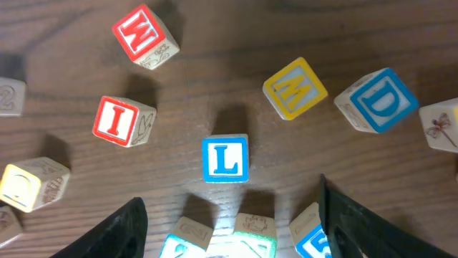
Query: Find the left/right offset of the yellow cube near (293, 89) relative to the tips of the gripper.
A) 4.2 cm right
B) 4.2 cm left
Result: A) 4.2 cm right
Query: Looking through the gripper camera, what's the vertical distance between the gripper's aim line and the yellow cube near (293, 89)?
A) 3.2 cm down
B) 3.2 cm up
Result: B) 3.2 cm up
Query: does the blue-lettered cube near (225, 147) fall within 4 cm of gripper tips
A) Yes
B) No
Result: B) No
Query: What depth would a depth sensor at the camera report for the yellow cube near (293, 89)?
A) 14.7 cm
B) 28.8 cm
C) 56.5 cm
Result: A) 14.7 cm
